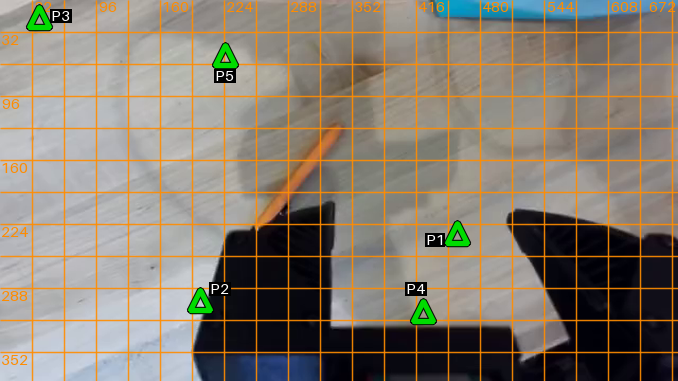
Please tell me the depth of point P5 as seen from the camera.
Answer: 0.292 meters
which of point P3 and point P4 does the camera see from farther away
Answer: Point P4
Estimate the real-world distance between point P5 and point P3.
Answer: 0.124 meters
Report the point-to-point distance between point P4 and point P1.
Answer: 0.087 meters
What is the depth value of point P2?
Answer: 0.342 meters
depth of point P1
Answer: 0.371 meters
